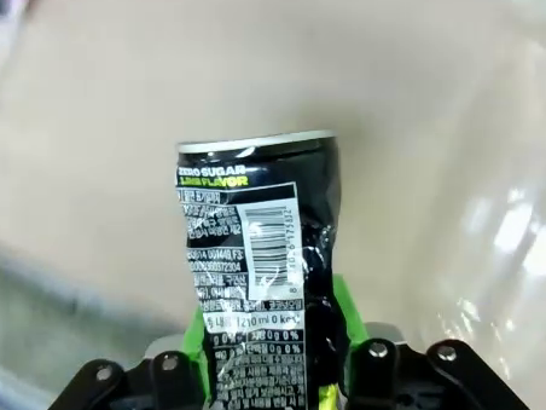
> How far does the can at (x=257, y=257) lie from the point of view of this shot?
It's roughly 0.116 metres from the lens.
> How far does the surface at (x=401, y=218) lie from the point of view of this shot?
It's roughly 0.268 metres from the lens.
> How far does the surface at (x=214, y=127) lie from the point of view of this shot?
It's roughly 0.270 metres from the lens.
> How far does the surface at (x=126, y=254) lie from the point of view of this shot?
It's roughly 0.298 metres from the lens.
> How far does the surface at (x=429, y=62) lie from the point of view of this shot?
It's roughly 0.244 metres from the lens.
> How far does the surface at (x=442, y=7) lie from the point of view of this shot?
It's roughly 0.235 metres from the lens.
